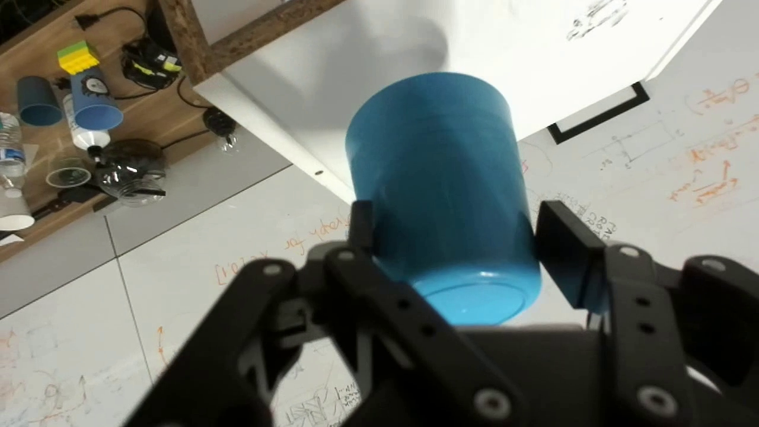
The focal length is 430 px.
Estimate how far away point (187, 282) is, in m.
1.391
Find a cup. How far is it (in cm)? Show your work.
Pixel: (40, 113)
Edge pixels: (34, 76), (42, 125)
Span in the image = √((42 - 34)² + (125 - 76)²) = 50 px
Physical span ≈ 10.3 cm
Depth = focal length · physical span / span in the image = 430 · 10.3 / 50 = 88.6 cm
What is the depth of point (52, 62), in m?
0.894
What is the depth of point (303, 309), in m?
0.113
